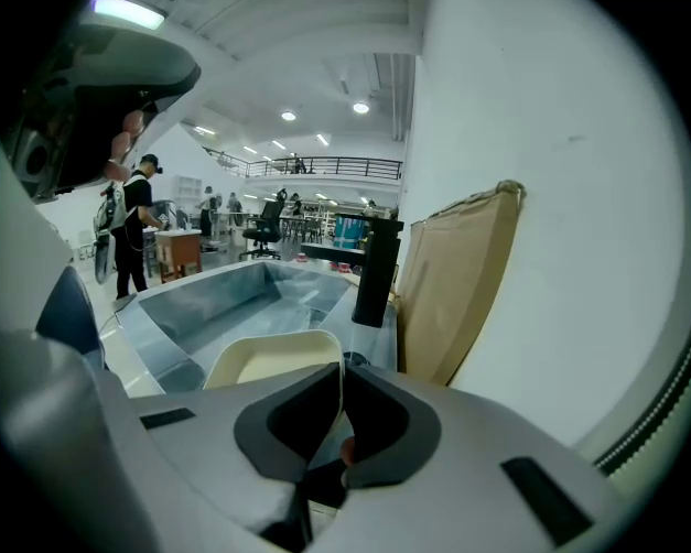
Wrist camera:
Question: Q: distance between pixel 455,306 and pixel 276,277?
1) 81.9 centimetres 2) 55.7 centimetres
Answer: 2) 55.7 centimetres

Question: Depth reading at pixel 249,231?
1) 111.1 centimetres 2) 240.8 centimetres
Answer: 2) 240.8 centimetres

Question: Need depth of pixel 478,286 from the camera.
1) 9.5 centimetres 2) 5.8 centimetres
Answer: 1) 9.5 centimetres

Question: Can you tell how far pixel 418,350 is from the camera?
1) 18.9 centimetres 2) 13.5 centimetres
Answer: 1) 18.9 centimetres

Question: For pixel 276,277 and pixel 455,306, how much farther from the camera is the first?
1) 22.5 centimetres 2) 44.0 centimetres
Answer: 2) 44.0 centimetres

Question: I'd like the distance from the camera to pixel 395,224.
1) 6.1 centimetres 2) 9.4 centimetres 3) 14.3 centimetres 4) 21.9 centimetres
Answer: 4) 21.9 centimetres

Question: What is the distance between the camera and pixel 259,244?
1) 261.7 centimetres 2) 159.9 centimetres
Answer: 1) 261.7 centimetres

Question: what is distance between pixel 478,286 and pixel 418,350
1) 12.8 centimetres 2) 24.1 centimetres 3) 45.4 centimetres
Answer: 1) 12.8 centimetres

